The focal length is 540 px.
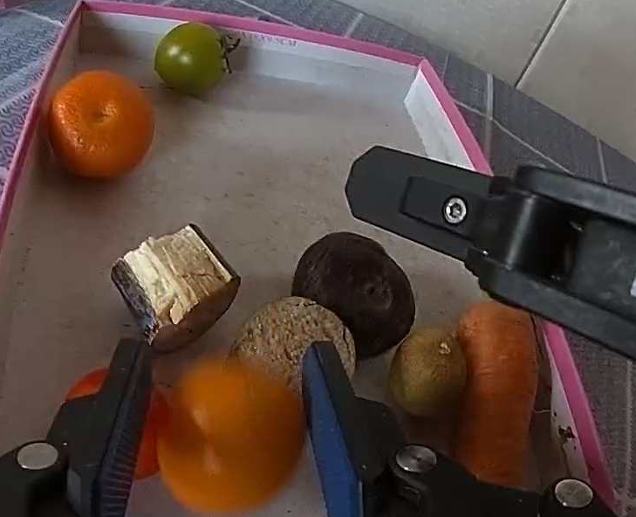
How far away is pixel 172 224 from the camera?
189 mm

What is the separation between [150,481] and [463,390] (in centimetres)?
10.1

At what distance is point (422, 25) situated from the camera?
1.216 feet

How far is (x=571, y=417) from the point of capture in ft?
0.556

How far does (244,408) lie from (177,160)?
0.423ft

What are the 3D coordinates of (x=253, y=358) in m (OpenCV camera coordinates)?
(-0.017, 0.026, 0.140)

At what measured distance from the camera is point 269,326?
14.6 centimetres

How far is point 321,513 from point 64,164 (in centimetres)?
14.5

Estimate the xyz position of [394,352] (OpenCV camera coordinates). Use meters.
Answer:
(0.028, 0.033, 0.188)

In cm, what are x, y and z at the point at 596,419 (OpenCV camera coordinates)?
(12.4, 7.1, 20.6)

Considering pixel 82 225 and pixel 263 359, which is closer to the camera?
pixel 263 359

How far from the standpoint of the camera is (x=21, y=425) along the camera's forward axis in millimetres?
127

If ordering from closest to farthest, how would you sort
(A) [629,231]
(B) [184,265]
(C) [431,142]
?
(A) [629,231] → (B) [184,265] → (C) [431,142]

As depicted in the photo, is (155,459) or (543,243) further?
(155,459)

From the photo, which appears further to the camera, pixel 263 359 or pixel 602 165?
pixel 602 165

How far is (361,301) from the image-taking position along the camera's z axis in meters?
0.169

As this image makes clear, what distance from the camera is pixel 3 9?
240 millimetres

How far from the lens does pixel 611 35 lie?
33.3cm

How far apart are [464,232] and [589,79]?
1.124 ft

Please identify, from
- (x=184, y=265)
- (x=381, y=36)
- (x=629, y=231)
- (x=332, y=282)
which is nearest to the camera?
(x=629, y=231)

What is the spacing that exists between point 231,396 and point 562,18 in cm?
36.3

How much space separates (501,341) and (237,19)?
7.35 inches

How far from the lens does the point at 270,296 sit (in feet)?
0.609
